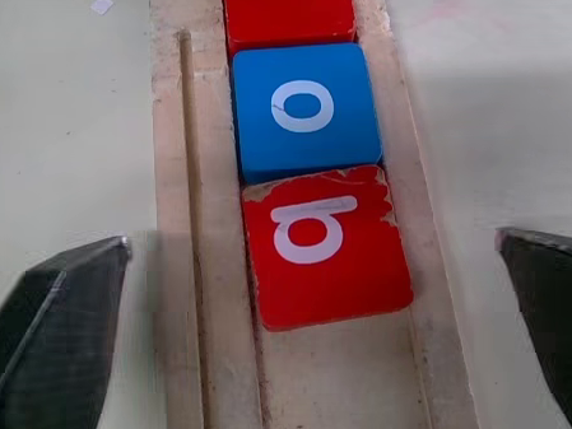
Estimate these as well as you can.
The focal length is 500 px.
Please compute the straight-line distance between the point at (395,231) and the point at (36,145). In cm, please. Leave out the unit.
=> 8.5
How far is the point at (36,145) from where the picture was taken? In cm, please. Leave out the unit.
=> 11.7
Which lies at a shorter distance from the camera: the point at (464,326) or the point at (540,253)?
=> point at (540,253)
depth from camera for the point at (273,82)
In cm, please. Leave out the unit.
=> 11.3
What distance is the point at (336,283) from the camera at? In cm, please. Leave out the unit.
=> 9.9
